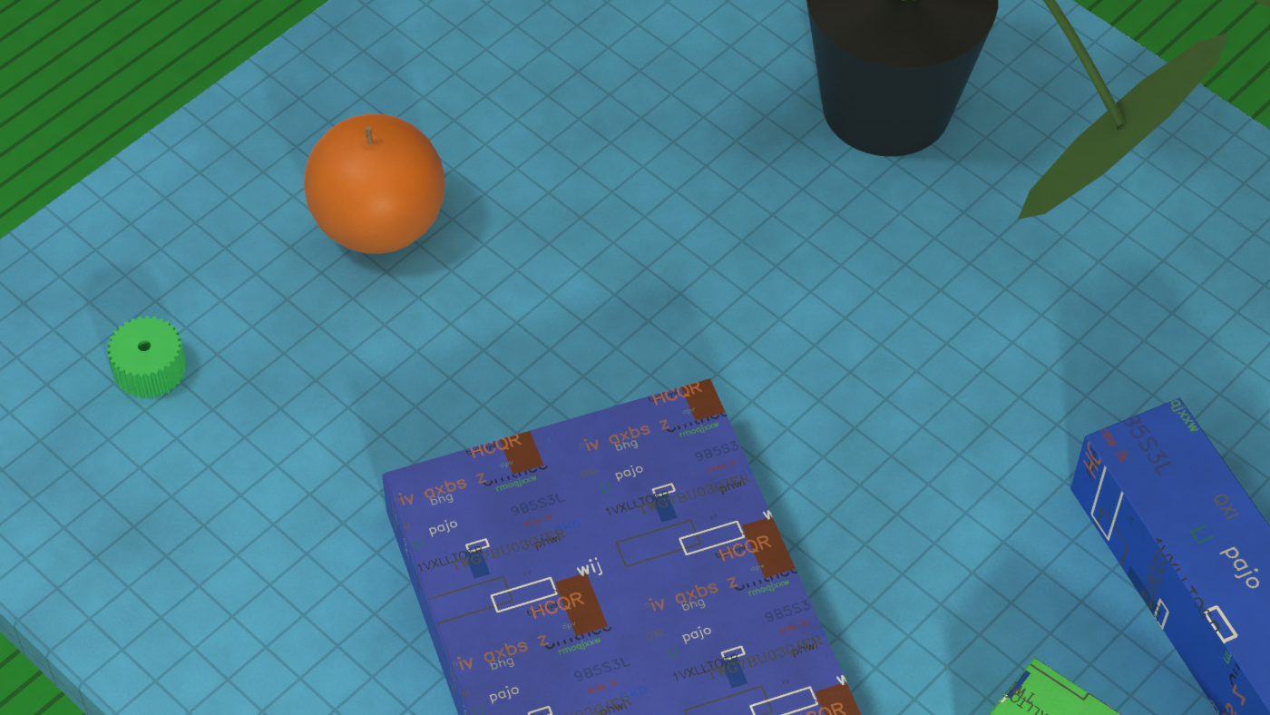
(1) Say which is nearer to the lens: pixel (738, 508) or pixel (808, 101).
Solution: pixel (738, 508)
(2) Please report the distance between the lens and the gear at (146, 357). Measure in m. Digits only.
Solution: 1.2
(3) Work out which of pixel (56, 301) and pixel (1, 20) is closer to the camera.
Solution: pixel (56, 301)
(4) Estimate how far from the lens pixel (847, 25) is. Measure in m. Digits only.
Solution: 1.2
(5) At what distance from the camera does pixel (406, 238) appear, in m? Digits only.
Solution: 1.2
